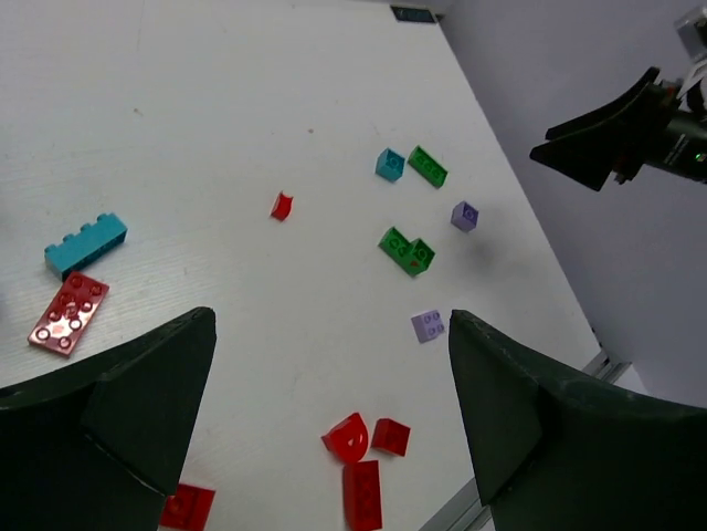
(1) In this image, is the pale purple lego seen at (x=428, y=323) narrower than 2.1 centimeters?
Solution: no
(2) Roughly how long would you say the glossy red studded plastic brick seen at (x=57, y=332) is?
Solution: approx. 6.4 centimeters
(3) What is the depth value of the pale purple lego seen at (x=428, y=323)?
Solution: approx. 54.1 centimeters
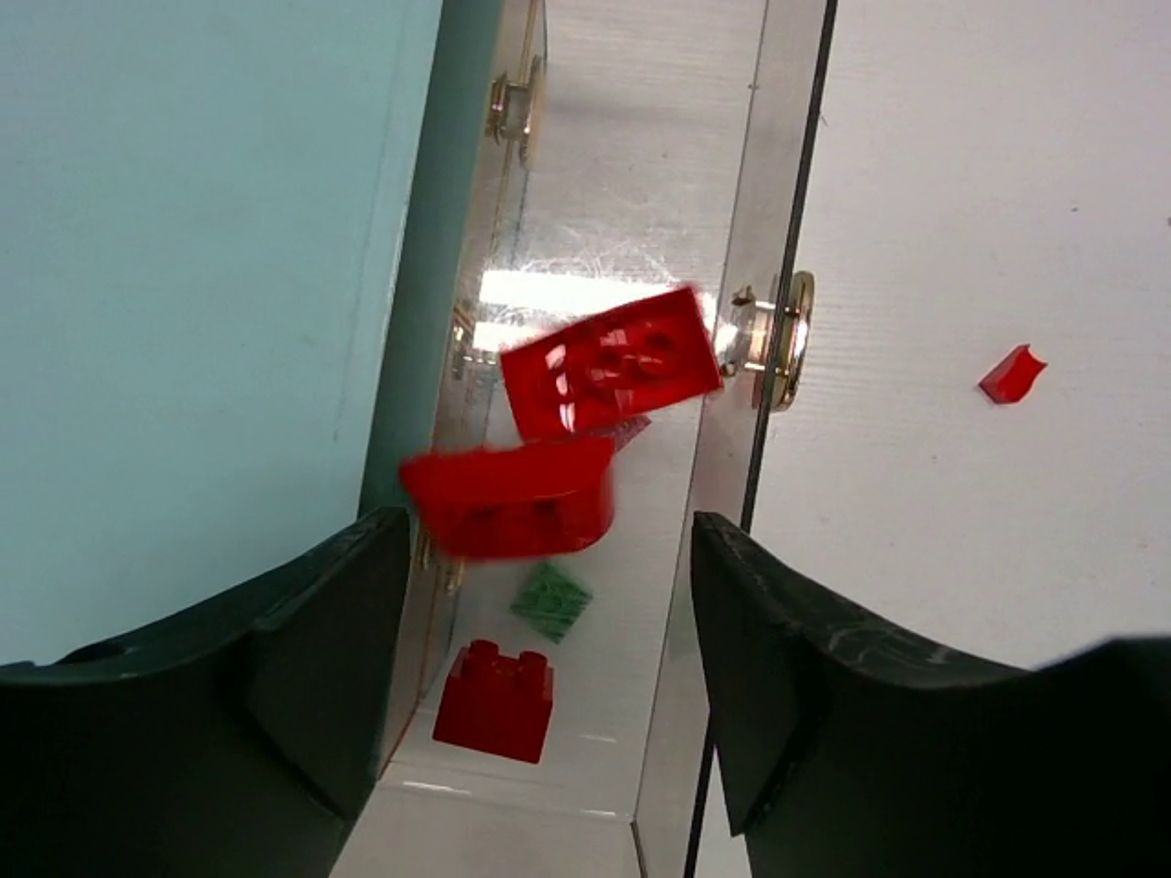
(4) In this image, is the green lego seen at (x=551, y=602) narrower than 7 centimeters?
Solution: yes
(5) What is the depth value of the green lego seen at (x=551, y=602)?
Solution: approx. 39.5 centimeters
